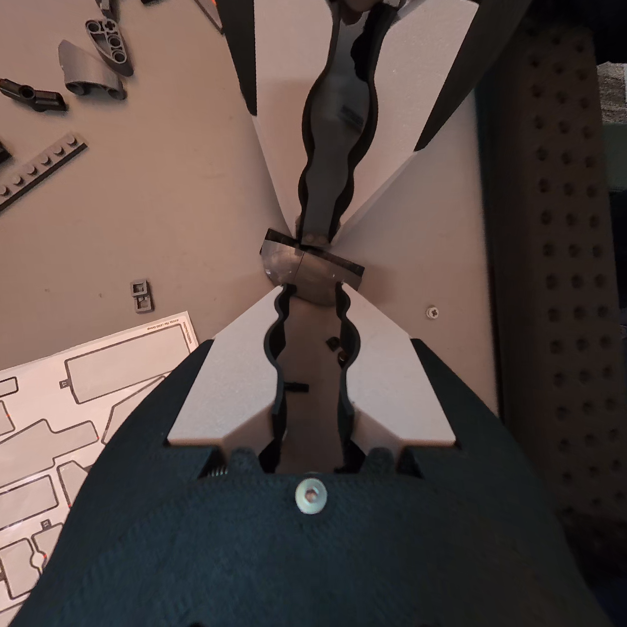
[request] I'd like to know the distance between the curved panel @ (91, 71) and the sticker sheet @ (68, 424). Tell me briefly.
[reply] 178 mm or so.
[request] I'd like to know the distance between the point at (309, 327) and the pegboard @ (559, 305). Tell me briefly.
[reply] 169 mm or so.
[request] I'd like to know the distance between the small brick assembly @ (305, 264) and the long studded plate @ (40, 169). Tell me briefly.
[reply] 141 mm or so.
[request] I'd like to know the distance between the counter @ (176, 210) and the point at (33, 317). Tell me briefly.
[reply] 89 mm or so.
